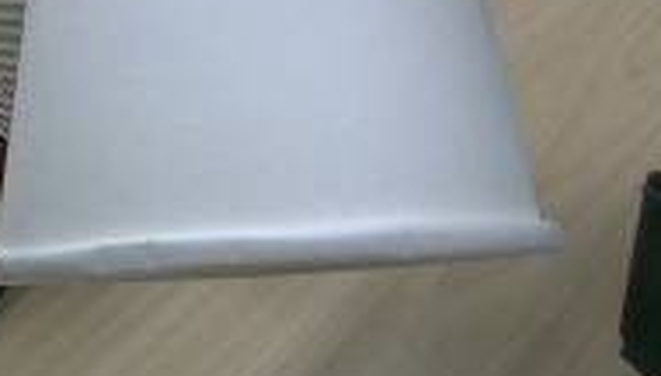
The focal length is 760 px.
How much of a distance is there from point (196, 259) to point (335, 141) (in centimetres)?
2.0

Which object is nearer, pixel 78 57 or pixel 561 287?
pixel 78 57

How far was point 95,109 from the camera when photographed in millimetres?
85

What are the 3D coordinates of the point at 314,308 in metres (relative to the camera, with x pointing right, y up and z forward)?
(-0.005, -0.030, 0.195)

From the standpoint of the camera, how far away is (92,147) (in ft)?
0.279

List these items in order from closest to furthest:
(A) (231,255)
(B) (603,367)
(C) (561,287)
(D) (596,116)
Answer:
(A) (231,255) → (B) (603,367) → (C) (561,287) → (D) (596,116)

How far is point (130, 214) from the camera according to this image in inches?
3.23

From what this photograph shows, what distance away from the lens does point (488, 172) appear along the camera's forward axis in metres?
0.093

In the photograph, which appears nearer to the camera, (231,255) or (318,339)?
(231,255)

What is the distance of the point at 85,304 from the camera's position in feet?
0.631

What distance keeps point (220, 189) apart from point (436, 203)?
24 millimetres

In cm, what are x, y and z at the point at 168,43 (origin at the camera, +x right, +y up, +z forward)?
(-1.9, 1.7, 8.4)

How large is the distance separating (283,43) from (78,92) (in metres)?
0.025

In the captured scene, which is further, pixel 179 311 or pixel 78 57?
pixel 179 311

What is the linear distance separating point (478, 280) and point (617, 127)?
97 millimetres

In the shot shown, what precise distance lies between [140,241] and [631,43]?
0.951 ft

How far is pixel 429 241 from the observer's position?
83 mm

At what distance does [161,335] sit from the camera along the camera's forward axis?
185mm

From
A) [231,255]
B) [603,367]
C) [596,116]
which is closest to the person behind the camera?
[231,255]

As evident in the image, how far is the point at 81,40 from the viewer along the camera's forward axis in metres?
0.087

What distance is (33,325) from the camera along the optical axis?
186 millimetres

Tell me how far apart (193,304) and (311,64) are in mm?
123

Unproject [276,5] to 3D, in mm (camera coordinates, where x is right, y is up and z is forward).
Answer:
(-6, 21, 85)
